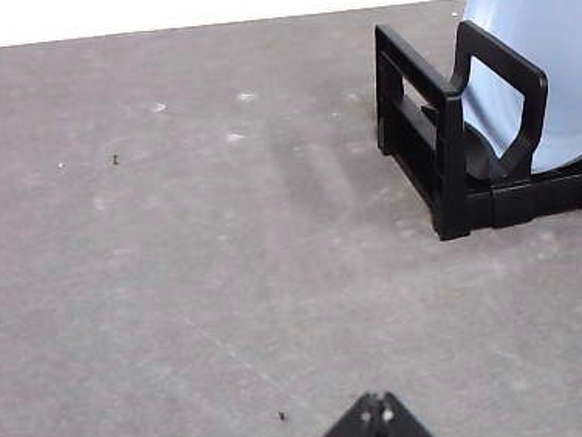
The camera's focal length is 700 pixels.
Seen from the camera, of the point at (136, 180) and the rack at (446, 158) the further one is the point at (136, 180).
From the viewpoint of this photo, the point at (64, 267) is 37.3 centimeters away.
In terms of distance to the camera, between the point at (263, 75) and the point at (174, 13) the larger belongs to the point at (174, 13).
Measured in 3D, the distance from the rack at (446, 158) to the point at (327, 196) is 9.0 centimeters.
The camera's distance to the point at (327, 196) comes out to 41.3 centimeters.
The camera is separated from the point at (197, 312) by 33.1 centimeters.
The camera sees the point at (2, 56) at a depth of 67.2 centimeters.
